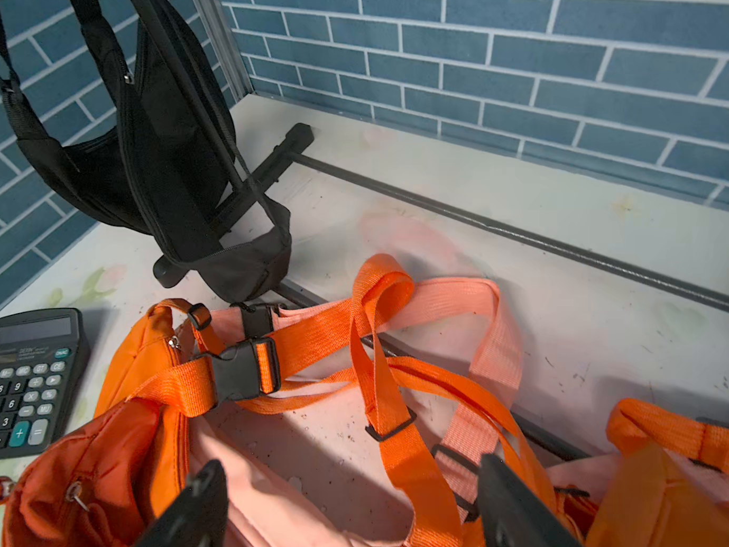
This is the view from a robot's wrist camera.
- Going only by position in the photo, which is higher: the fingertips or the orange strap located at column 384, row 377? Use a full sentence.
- In the photo, the orange strap located at column 384, row 377 appears higher than the fingertips.
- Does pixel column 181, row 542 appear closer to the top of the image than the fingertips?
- No.
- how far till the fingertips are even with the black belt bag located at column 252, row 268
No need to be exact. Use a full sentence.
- Along where the gripper points, the separation between its tips and the black belt bag located at column 252, row 268 is 20 cm.
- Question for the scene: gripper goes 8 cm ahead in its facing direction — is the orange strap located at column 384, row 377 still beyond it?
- yes
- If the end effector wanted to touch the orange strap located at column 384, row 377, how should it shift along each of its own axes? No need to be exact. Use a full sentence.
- Move the gripper 3 cm to the right, 12 cm down and 16 cm forward.
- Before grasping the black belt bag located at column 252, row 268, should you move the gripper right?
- no
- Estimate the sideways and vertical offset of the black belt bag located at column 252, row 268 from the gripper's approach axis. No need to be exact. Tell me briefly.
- Shift 8 cm to the left and 5 cm down.
